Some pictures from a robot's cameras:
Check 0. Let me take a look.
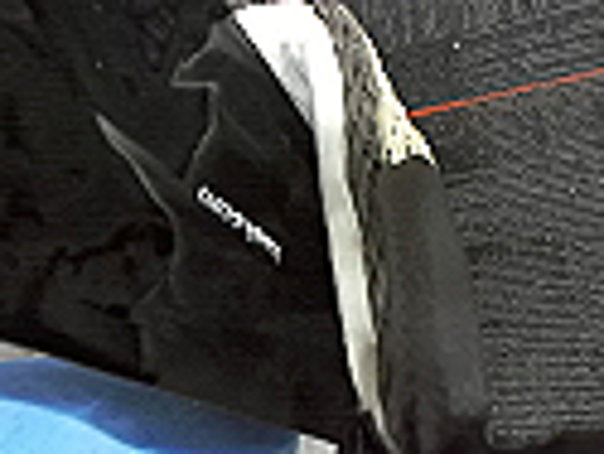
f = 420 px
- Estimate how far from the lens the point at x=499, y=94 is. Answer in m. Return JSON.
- {"value_m": 0.274}
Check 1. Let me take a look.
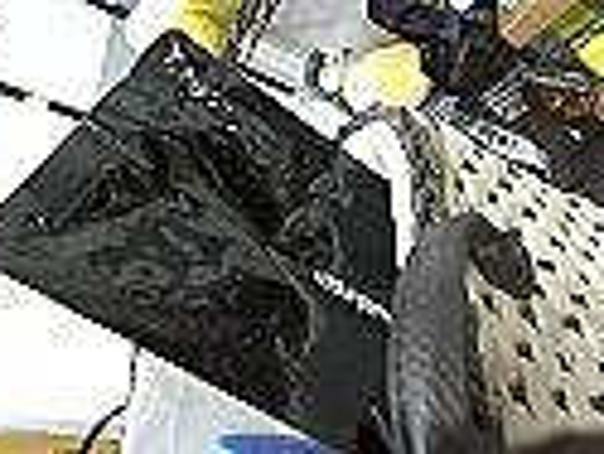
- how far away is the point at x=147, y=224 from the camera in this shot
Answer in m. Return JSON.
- {"value_m": 0.195}
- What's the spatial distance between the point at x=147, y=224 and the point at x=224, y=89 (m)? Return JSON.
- {"value_m": 0.083}
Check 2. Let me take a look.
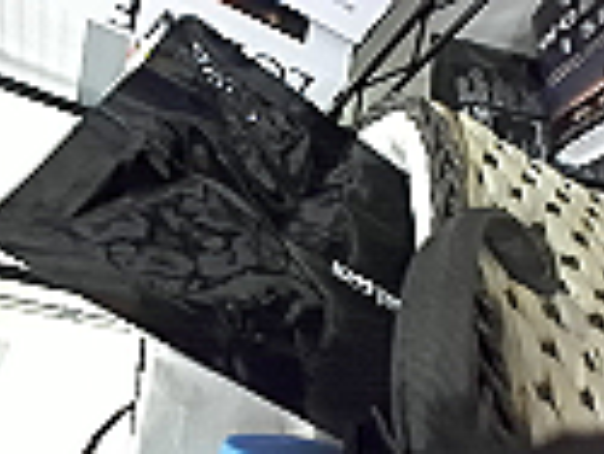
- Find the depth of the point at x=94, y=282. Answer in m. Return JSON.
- {"value_m": 0.169}
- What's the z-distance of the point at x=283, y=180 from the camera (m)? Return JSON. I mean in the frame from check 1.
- {"value_m": 0.225}
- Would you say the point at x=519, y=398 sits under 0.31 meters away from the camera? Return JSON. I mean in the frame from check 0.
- {"value": true}
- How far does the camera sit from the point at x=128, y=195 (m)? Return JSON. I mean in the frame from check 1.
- {"value_m": 0.195}
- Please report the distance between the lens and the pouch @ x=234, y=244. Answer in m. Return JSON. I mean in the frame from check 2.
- {"value_m": 0.195}
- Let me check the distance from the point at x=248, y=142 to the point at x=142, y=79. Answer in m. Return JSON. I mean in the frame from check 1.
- {"value_m": 0.059}
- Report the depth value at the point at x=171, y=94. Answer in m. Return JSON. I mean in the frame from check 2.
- {"value_m": 0.209}
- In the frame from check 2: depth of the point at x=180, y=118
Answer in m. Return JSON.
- {"value_m": 0.206}
